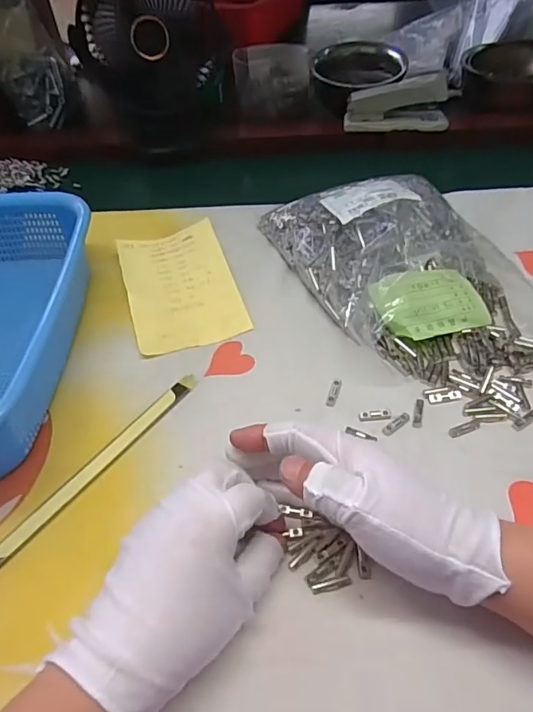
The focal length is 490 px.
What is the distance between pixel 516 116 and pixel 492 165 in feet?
0.22

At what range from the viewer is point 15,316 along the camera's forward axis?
0.46 meters

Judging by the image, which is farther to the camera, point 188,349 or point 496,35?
point 496,35

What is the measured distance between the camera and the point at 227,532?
0.26 metres

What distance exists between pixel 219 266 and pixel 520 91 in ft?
1.62

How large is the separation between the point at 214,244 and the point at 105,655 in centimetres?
36.4

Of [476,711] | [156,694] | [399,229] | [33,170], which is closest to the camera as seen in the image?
[156,694]

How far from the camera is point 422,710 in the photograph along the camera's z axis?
0.822 ft

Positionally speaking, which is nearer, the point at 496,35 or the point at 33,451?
the point at 33,451

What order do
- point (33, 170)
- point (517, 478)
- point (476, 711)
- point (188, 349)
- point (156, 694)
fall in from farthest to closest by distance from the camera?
point (33, 170)
point (188, 349)
point (517, 478)
point (476, 711)
point (156, 694)

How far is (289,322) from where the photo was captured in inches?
16.85

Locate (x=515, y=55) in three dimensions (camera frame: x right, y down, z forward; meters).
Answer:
(0.337, -0.406, 0.664)

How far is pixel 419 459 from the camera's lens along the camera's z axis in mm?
343

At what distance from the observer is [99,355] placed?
1.357 ft

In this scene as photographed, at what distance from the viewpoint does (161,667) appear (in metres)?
0.23

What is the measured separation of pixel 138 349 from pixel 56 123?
476 millimetres

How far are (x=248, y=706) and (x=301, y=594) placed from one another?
0.198 feet

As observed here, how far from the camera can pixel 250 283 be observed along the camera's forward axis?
0.47 metres

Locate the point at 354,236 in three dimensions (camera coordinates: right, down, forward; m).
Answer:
(0.080, -0.110, 0.449)

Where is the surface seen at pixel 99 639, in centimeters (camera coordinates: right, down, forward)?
(-7.9, 13.3, 23.1)

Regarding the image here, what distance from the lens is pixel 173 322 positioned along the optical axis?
439 mm

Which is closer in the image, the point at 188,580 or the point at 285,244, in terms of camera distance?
the point at 188,580

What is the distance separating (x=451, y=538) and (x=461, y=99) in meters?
0.65
